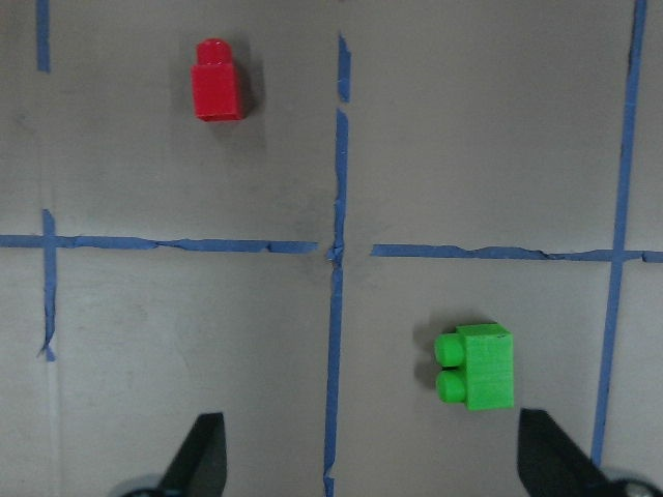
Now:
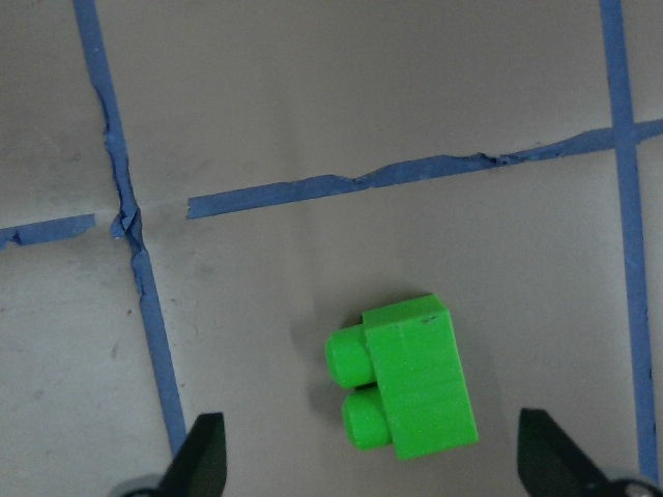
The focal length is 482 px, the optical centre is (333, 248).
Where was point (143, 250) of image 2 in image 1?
[340, 268]
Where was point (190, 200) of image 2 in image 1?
[374, 245]
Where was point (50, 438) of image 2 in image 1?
[255, 368]
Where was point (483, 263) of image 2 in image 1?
[528, 311]
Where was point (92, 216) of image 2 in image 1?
[316, 244]
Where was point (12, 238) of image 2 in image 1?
[266, 247]
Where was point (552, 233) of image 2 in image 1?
[569, 301]
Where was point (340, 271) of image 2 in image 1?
[448, 301]
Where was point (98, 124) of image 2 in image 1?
[333, 194]
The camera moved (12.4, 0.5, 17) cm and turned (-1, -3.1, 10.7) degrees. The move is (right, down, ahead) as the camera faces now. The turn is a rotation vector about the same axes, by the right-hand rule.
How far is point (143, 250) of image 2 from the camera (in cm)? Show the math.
Match in image 1: (340, 268)
Lens distortion: small
With the camera's turn undone = (340, 268) rotated by (1, 3.1, -10.7) degrees = (369, 256)
Disparity in x = 369 − 143 = 226 px
Pixels from centre = 369 − 333 = 36 px
Depth = (focal length × move right − pixels from centre × move ahead) ÷ disparity = (482 × 12.4 − 36 × 17) ÷ 226 = (5976.8 − 612) ÷ 226 = 5364.8 ÷ 226 = 23.7 cm
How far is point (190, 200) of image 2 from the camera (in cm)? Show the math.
Match in image 1: (374, 245)
Lens distortion: small
With the camera's turn undone = (374, 245) rotated by (1, 3.1, -10.7) degrees = (398, 227)
Disparity in x = 398 − 190 = 208 px
Pixels from centre = 398 − 333 = 65 px
Depth = (focal length × move right − pixels from centre × move ahead) ÷ disparity = (482 × 12.4 − 65 × 17) ÷ 208 = (5976.8 − 1105) ÷ 208 = 4871.8 ÷ 208 = 23.4 cm
